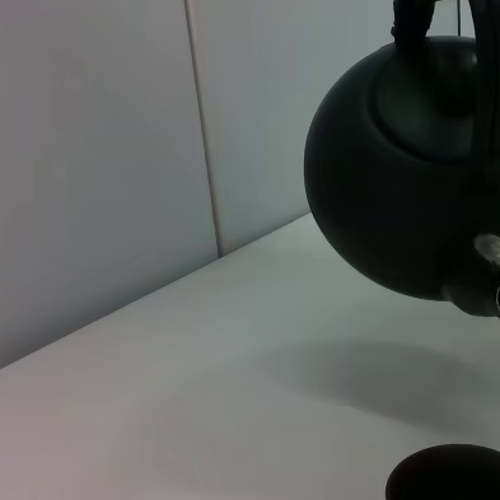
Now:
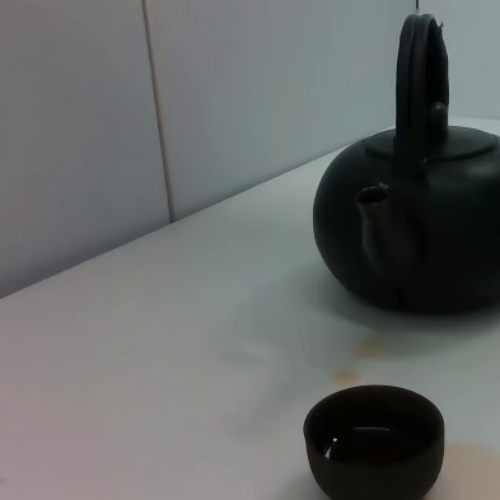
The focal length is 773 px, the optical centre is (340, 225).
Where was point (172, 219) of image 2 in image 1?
[220, 253]
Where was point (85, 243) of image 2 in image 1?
[135, 281]
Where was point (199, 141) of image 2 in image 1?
[246, 173]
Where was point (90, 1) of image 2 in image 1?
[139, 35]
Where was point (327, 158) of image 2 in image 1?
hidden
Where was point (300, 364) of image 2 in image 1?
[367, 415]
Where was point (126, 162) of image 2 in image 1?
[175, 196]
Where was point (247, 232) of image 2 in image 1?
[298, 266]
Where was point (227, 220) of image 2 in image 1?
[276, 253]
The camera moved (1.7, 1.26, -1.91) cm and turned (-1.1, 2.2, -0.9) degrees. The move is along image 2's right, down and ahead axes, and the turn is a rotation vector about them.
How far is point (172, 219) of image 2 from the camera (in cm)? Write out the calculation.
Match in image 1: (220, 253)
Lens distortion: small
Without the rotation = (220, 253) rotated by (1.1, -2.2, 0.9) degrees = (189, 236)
Parallax in x = 189 - 172 = 17 px
Pixels from centre = 189 - 340 = -151 px
Depth = (focal length * move right - pixels from centre * move ahead) / parallax = (773 * 1.7 - (-151) * (-1.91)) / 17 = (1314.1 - 288.41) / 17 = 1025.69 / 17 = 60.3 cm
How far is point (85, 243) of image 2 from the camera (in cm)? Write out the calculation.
Match in image 1: (135, 281)
Lens distortion: small
Without the rotation = (135, 281) rotated by (1.1, -2.2, 0.9) degrees = (102, 263)
Parallax in y = 263 - 243 = 20 px
Pixels from centre = 263 - 225 = 38 px
Depth = (focal length * move down - pixels from centre * move ahead) / parallax = (773 * 1.26 - 38 * (-1.91)) / 20 = (973.98 - (-72.58)) / 20 = 1046.56 / 20 = 52.3 cm
